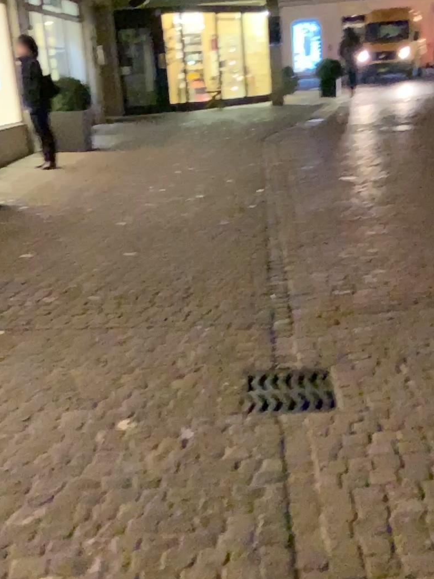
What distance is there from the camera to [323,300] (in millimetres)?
4893

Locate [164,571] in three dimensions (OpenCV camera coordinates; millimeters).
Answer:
(-142, 766, 2371)

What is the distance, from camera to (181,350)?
13.9 ft

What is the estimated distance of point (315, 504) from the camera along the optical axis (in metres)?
2.70

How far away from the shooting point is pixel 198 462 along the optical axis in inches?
120

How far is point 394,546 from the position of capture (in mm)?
2429

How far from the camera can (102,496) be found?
2.83 metres

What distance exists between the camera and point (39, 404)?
12.0ft

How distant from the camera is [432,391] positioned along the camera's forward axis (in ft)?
11.6

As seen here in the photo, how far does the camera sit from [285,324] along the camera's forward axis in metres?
4.52
